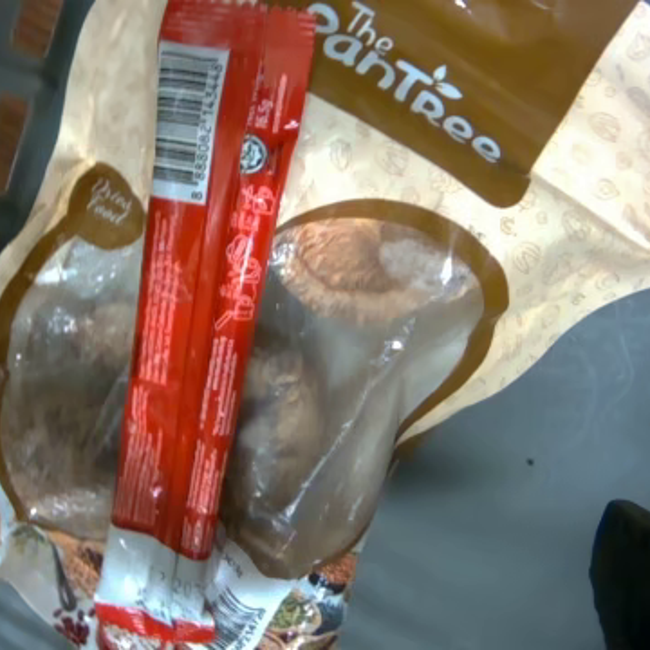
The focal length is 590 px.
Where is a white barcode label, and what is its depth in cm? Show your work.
Position in the image: (190, 83)
Edges: (174, 199), (194, 47)
Size in pixels = √((194 − 174)² + (199 − 47)²) = 153 px
Actual size ≈ 3.1 cm
Depth = focal length × actual size ÷ size in pixels = 590 × 3.1 ÷ 153 = 12.0 cm
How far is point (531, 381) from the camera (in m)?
0.155
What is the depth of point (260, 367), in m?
0.143
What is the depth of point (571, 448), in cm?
15.7
